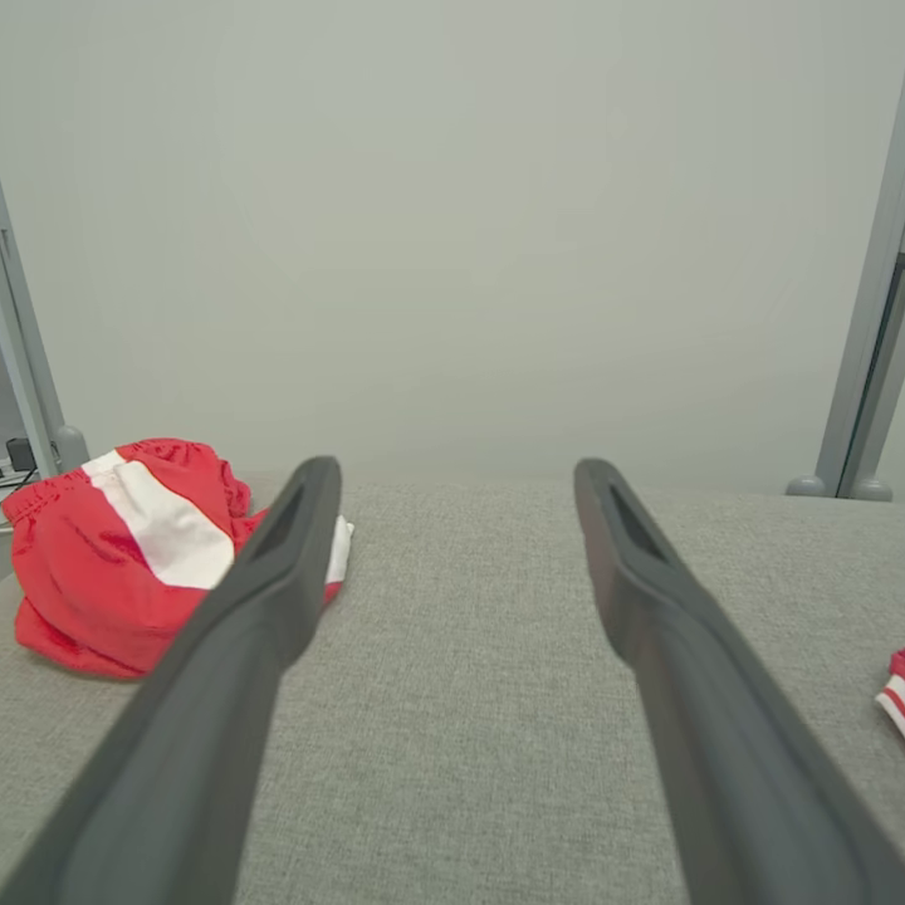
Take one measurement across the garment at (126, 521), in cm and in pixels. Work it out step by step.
Physical span ≈ 13.5 cm
Edges: (29, 648), (189, 441)
Apparent span = √((189 − 29)² + (648 − 441)²) = 262 px
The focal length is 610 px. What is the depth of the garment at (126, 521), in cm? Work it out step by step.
Distance = focal length × physical span ÷ apparent span = 610 × 13.5 ÷ 262 = 31.4 cm
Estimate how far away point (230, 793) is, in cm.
6.1
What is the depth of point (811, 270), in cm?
60.7
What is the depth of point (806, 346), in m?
0.638
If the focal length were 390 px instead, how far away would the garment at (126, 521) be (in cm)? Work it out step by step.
Distance = focal length × physical span ÷ apparent span = 390 × 13.5 ÷ 262 = 20.1 cm
